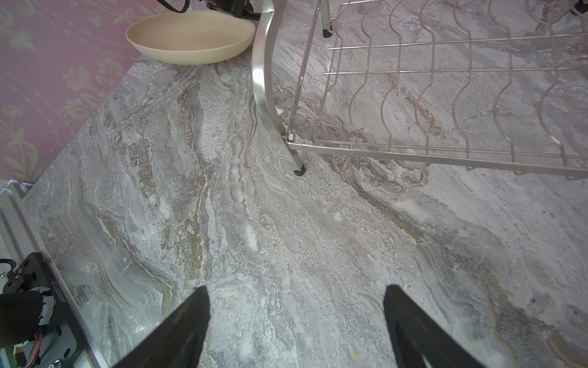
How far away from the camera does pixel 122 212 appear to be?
336 mm

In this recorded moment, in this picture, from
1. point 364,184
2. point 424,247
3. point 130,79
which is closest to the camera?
point 424,247

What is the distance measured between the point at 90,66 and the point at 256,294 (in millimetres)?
589

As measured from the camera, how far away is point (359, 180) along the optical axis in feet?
0.844

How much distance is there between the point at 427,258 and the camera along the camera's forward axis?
0.216 m

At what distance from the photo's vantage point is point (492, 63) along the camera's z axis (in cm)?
26.1

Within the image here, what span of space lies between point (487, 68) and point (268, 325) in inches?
15.62

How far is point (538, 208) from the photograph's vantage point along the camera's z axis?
20.6 centimetres

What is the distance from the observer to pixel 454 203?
0.225 metres

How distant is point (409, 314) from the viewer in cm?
7.2

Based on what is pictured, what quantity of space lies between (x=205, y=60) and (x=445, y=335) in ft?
1.321

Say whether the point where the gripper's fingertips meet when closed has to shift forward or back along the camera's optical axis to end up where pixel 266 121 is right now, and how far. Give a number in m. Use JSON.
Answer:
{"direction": "forward", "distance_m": 0.088}

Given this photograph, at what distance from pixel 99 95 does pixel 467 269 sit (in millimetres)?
755

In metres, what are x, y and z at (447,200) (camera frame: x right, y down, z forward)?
(0.168, 0.021, 0.228)

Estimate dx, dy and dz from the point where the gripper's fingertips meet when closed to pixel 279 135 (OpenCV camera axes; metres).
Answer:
(-0.014, -0.090, 0.102)

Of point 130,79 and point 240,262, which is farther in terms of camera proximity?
point 130,79

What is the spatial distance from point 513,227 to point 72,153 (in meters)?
0.706

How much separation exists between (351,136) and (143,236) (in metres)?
0.336

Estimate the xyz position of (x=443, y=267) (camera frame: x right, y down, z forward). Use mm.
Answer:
(151, 84, 210)

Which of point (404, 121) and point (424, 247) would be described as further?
point (404, 121)

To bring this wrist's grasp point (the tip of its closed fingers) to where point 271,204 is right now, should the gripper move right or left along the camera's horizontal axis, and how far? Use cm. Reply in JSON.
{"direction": "left", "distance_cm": 3.1}

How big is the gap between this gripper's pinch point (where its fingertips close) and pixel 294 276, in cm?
15.8

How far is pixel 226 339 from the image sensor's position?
9.42 inches

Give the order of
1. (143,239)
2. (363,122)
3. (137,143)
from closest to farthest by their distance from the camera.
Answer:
(363,122), (143,239), (137,143)

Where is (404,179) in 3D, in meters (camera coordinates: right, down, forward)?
(0.129, 0.000, 0.245)

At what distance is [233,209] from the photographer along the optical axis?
288mm

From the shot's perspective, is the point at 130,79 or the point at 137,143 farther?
the point at 130,79
